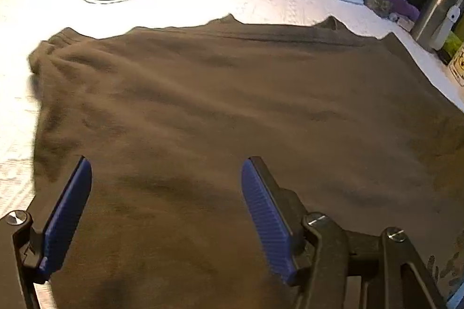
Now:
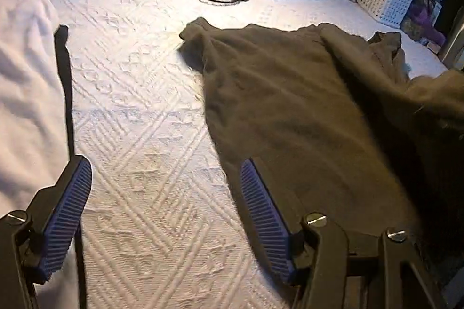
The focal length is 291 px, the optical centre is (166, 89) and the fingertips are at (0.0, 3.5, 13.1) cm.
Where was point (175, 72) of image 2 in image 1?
[15, 109]
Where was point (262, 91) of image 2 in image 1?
[112, 131]
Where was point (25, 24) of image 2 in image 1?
out of view
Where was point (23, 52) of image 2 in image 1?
out of view
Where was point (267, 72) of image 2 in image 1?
[132, 99]
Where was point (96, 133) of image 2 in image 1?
out of view
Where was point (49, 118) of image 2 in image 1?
out of view
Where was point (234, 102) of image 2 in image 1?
[74, 146]
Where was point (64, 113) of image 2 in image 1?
out of view
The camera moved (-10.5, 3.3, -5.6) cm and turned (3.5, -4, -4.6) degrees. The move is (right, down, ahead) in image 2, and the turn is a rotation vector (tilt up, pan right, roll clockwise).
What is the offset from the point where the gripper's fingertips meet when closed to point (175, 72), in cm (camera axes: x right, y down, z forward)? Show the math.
Same point in image 1: (15, 109)
Lens distortion: too large to triangulate
Depth ≈ 25.2 cm
Right of the camera = (x - centre x) × depth / focal length = (175 - 166) × 25.2 / 291 = 0.8 cm
Down from the camera = (y - centre y) × depth / focal length = (72 - 89) × 25.2 / 291 = -1.5 cm
Offset = (right, down, depth) - fingertips = (0.8, -1.5, 25.2) - (0.0, 3.5, 13.1) = (0.8, -5.0, 12.1) cm
Is that point where the fingertips would close? no
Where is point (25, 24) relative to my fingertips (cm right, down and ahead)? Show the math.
Same point in image 1: out of view, so can't triangulate
Depth ≈ 20.7 cm
Right of the camera ≈ -11.2 cm
Down from the camera ≈ -5.2 cm
Offset = (right, down, depth) - fingertips = (-11.2, -5.2, 20.7) - (0.0, 3.5, 13.1) = (-11.2, -8.7, 7.6) cm
Is that point where the fingertips would close? no
